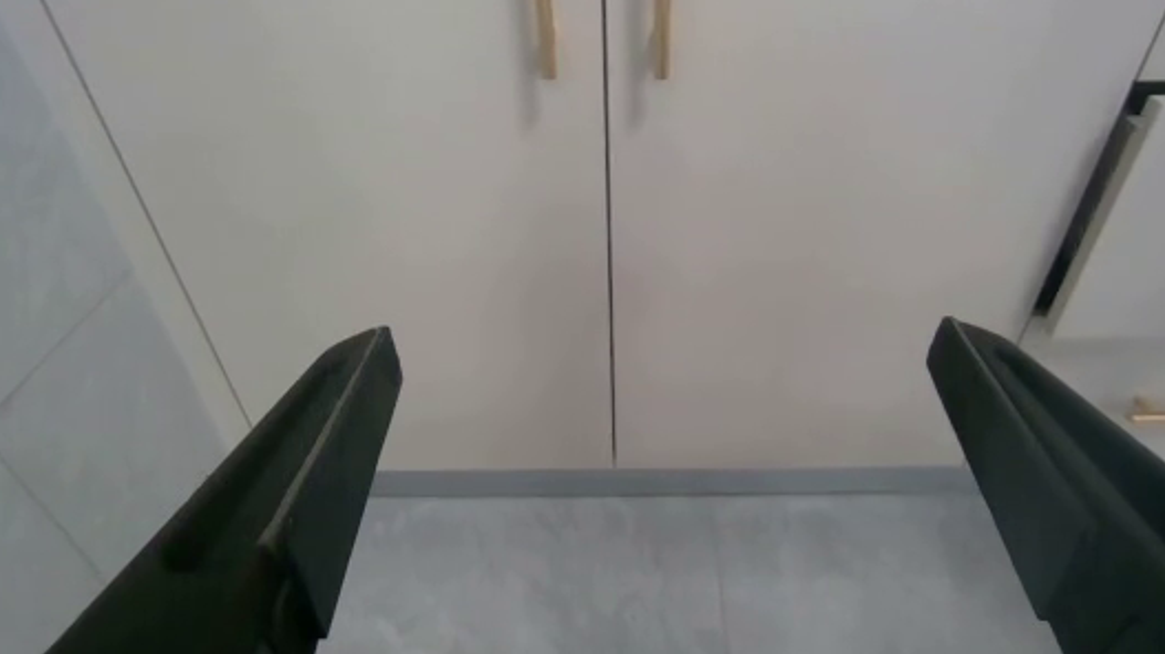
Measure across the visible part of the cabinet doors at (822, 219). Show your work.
True span ≈ 40.1 cm
Endpoints: (613, 219), (1066, 219)
Span in pixels = 1066 - 613 = 453 px
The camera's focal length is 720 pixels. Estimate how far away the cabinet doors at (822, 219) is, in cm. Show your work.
Depth = focal length · true span / span in pixels = 720 · 40.1 / 453 = 63.7 cm
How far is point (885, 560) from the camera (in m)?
0.898
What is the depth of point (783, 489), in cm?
96.4
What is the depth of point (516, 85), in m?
0.542
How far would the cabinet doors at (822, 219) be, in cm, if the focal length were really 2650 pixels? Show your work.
Depth = focal length · true span / span in pixels = 2650 · 40.1 / 453 = 234.6 cm
